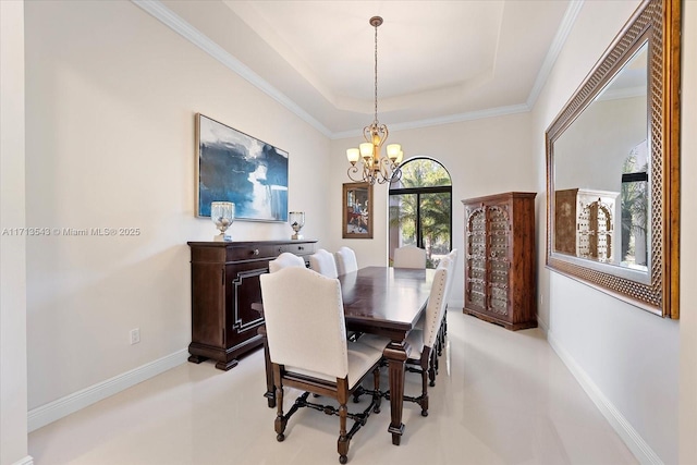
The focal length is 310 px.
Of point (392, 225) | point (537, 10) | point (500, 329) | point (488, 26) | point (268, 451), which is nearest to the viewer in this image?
point (268, 451)

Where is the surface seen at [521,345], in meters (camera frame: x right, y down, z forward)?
(1.82, 1.19, 3.25)

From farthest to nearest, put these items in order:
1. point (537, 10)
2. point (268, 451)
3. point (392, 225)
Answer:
point (392, 225) > point (537, 10) > point (268, 451)

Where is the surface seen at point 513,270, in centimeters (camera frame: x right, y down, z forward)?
(204, 47, 383)

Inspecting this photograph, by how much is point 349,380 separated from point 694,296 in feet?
4.87

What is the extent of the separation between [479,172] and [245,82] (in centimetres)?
353

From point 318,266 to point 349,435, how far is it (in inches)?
59.7

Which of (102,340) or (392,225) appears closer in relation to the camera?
(102,340)

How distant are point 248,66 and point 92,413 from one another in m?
3.42

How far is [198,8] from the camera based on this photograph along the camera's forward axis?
256 cm

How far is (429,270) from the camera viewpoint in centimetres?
355

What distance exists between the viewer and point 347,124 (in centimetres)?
525

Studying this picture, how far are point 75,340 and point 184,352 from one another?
0.89 metres

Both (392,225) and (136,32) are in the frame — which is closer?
(136,32)

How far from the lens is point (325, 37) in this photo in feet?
10.4

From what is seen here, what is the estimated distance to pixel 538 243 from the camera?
3.89 metres

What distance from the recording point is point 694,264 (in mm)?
1188

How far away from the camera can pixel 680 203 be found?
50.1 inches

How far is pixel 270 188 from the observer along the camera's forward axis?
396 cm

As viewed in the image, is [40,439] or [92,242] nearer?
[40,439]

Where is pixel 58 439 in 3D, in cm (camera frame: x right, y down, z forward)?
(-165, 118, 176)

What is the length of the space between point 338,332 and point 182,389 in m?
1.60

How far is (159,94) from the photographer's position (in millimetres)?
2602
